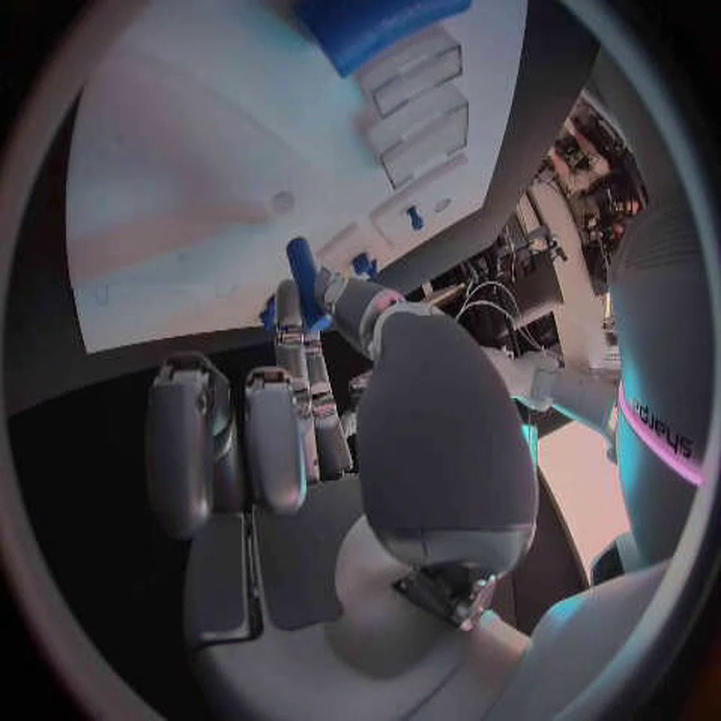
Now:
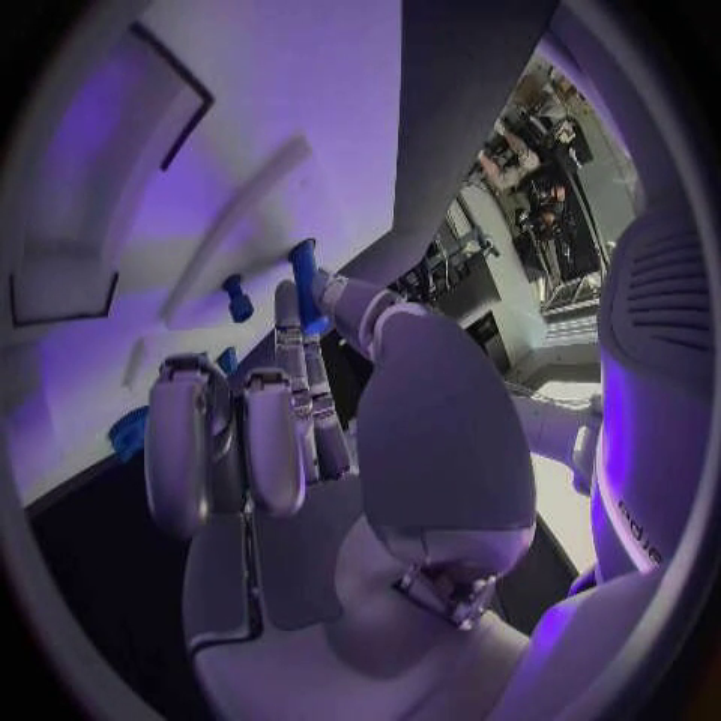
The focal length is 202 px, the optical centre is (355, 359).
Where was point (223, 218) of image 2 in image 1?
[427, 175]
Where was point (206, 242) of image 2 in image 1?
[416, 183]
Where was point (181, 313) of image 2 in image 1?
[382, 215]
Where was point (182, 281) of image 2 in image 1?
[396, 197]
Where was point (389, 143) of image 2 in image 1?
[492, 159]
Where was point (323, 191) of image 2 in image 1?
[461, 177]
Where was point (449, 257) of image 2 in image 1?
[517, 251]
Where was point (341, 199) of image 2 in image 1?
[465, 182]
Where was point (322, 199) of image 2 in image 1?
[459, 180]
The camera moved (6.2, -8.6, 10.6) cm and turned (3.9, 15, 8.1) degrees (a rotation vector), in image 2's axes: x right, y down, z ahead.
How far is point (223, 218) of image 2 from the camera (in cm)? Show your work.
In image 1: (427, 175)
Lens distortion: too large to triangulate
Estimated depth ≈ 6.8 cm
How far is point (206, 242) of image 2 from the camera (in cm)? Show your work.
In image 1: (416, 183)
Lens distortion: too large to triangulate
Estimated depth ≈ 7.0 cm
